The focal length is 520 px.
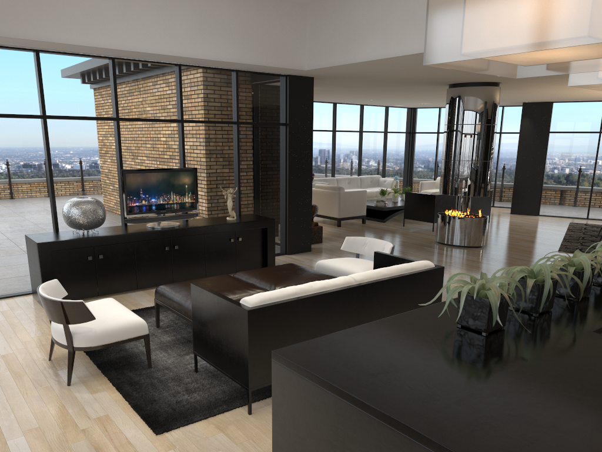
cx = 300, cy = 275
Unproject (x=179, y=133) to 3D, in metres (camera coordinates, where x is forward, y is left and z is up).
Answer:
(6.94, 1.63, 1.90)

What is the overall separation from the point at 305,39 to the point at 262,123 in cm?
130

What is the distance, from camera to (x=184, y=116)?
693 centimetres

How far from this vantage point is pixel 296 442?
6.07ft

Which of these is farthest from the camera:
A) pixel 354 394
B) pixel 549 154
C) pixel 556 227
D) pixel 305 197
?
pixel 549 154

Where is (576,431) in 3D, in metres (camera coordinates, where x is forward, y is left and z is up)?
(1.38, -0.73, -0.41)

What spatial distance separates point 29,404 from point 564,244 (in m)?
8.91

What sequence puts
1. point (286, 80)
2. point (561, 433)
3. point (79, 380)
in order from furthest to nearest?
point (286, 80) > point (79, 380) > point (561, 433)

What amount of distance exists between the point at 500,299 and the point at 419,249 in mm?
7042

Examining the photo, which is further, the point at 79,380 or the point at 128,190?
the point at 128,190

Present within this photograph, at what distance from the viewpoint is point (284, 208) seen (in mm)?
8232

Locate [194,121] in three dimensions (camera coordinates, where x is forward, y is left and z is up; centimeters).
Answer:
(698, 143, 207)

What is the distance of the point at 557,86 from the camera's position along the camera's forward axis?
29.6ft

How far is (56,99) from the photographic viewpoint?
595cm

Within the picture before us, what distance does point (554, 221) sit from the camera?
480 inches

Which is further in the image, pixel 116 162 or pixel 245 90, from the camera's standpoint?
pixel 245 90

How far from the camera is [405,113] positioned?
49.8ft

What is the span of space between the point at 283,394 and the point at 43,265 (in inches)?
178

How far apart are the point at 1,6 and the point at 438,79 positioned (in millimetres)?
5916

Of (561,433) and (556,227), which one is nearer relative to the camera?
(561,433)

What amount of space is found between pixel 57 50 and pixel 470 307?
570cm

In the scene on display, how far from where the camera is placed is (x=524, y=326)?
2.16 metres

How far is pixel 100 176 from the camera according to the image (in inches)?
253
